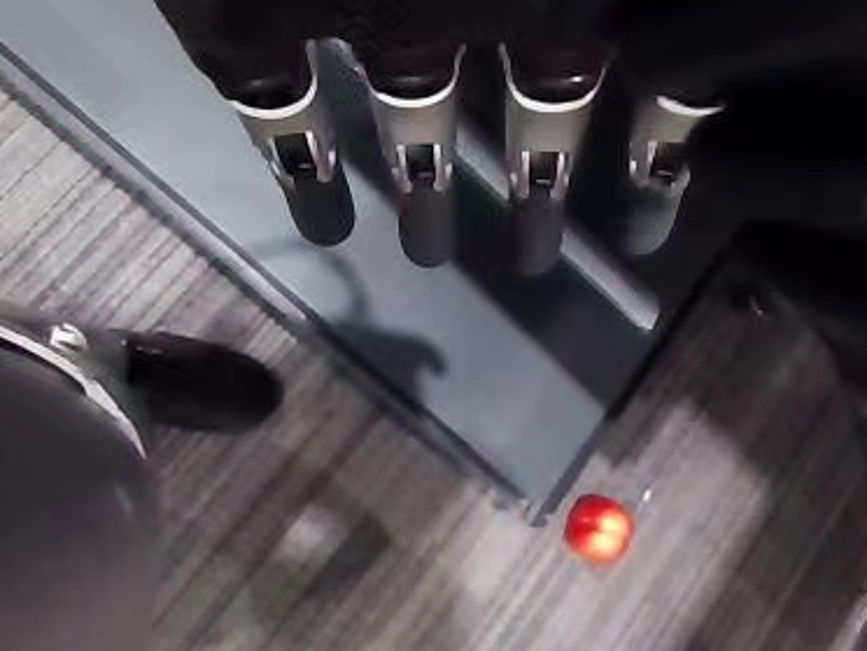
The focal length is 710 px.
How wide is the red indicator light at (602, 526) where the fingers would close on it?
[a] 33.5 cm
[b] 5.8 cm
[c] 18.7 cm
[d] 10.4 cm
[b] 5.8 cm
